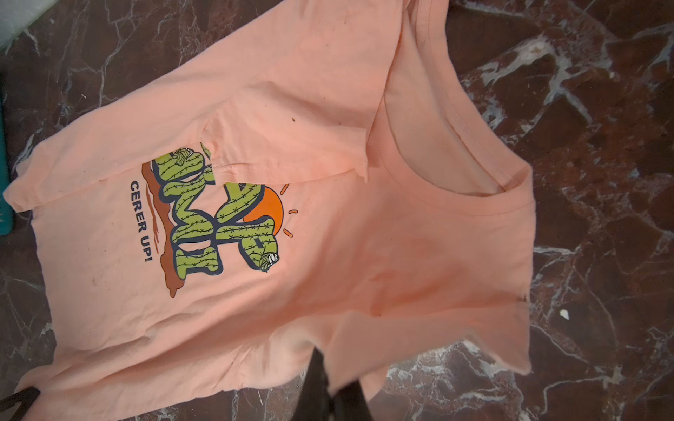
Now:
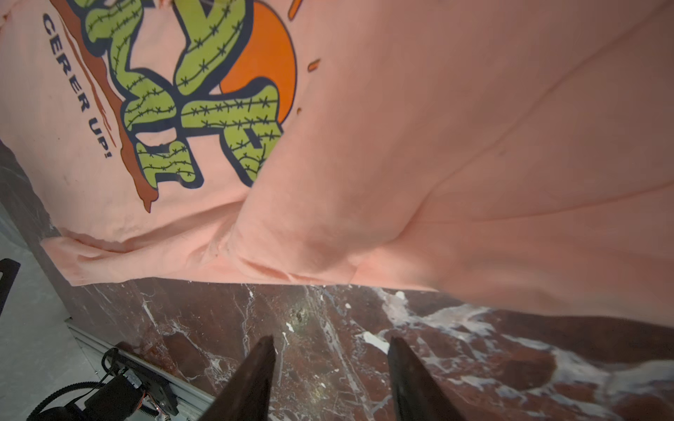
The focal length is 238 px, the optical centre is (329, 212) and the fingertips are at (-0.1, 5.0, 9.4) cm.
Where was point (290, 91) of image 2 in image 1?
[280, 221]
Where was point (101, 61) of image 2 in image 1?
[168, 205]
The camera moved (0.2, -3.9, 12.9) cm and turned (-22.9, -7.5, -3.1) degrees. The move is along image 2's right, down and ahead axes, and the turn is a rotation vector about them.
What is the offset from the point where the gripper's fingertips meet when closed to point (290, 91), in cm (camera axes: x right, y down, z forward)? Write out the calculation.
In image 1: (280, 221)
Lens distortion: small, but non-square pixels can throw off triangulation
Depth ≈ 11.9 cm
Right of the camera ≈ -1.9 cm
Down from the camera ≈ -5.6 cm
From the fingertips = (right, down, depth) − fingertips = (-1.9, -5.6, 11.9) − (-0.1, 5.0, 9.4) = (-1.8, -10.6, 2.5) cm
Between the fingers? no
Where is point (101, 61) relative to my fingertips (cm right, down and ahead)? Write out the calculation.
In image 1: (168, 205)
Lens distortion: small
With the camera's turn undone = (168, 205) rotated by (22.9, 7.5, 3.1) degrees = (200, 99)
Shift in x = 200 − 101 = 99 px
Pixels from centre = 200 − 329 = -129 px
Depth = (focal length × move right − pixels from centre × move ahead) / shift = (238 × 0.2 − (-129) × 12.9) / 99 = (47.6 − (-1664.1)) / 99 = 1711.7 / 99 = 17.3 cm
Right of the camera ≈ -16.5 cm
Down from the camera ≈ -10.3 cm
From the fingertips = (right, down, depth) − fingertips = (-16.5, -10.3, 17.3) − (-0.1, 5.0, 9.4) = (-16.4, -15.3, 7.9) cm
Between the fingers? no
